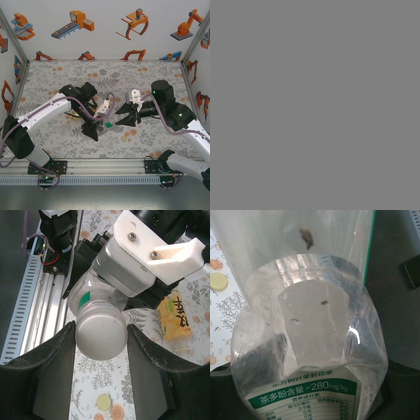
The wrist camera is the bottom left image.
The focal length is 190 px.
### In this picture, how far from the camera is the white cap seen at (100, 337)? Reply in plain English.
Around 138 millimetres.

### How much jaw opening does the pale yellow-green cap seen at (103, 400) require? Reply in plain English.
roughly 31 millimetres

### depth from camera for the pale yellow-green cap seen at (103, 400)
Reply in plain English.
Somewhere near 402 millimetres.

